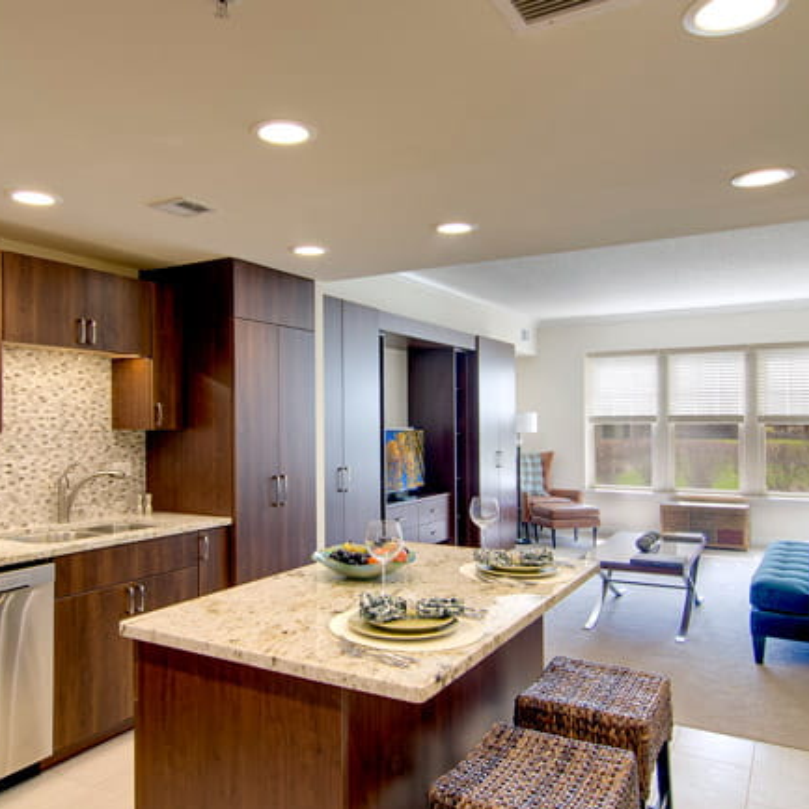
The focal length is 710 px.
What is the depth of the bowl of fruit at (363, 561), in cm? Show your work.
Edge pixels: (312, 554), (414, 561)
Actual size ≈ 33.1 cm
Size in pixels = √((414 - 312)² + (561 - 554)²) = 102 px
Depth = focal length · actual size / size in pixels = 710 · 33.1 / 102 = 230.4 cm
